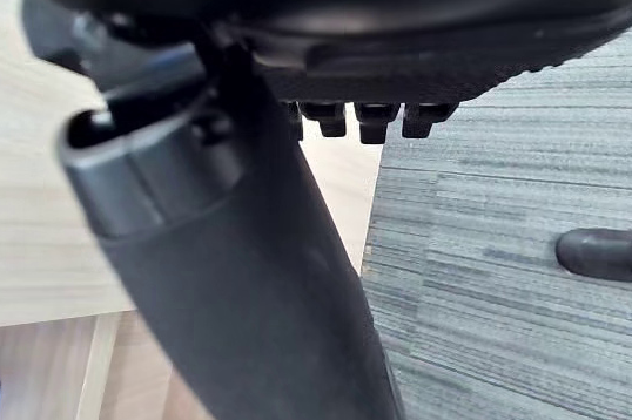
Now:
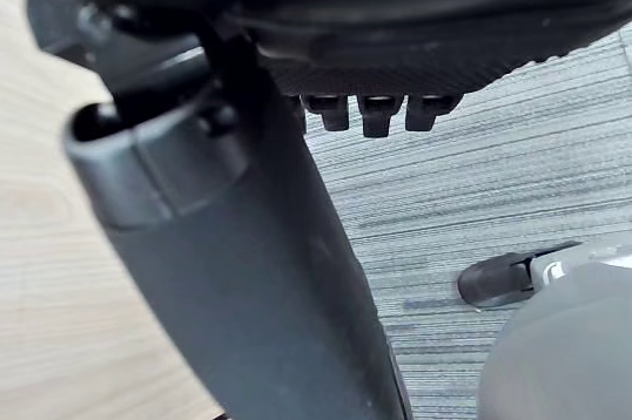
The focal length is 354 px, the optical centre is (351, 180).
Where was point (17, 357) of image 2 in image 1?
hidden
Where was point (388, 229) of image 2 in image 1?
[491, 171]
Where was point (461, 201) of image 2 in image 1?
[587, 160]
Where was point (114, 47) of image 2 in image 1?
on the gripper
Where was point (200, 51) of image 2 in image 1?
moved
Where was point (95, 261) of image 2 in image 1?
hidden
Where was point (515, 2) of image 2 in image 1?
on the gripper
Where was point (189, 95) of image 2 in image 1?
on the gripper
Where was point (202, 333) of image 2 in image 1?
on the gripper
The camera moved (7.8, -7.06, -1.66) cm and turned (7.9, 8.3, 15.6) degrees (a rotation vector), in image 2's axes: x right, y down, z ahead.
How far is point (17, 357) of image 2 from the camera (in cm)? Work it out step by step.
Same point in image 1: hidden, so can't triangulate
Depth by eye ~ 26.2 cm
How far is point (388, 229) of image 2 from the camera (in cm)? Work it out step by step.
Same point in image 1: (491, 171)
Lens distortion: small
Without the rotation = (491, 171) rotated by (-7.9, -8.3, -15.6) degrees = (434, 190)
Shift in x = 434 - 388 = 46 px
Pixels from centre = 434 - 351 = 83 px
Depth = (focal length * move right - pixels from centre * move ahead) / shift = (354 * 7.8 - 83 * (-1.66)) / 46 = (2761.2 - (-137.78)) / 46 = 2898.98 / 46 = 63.0 cm
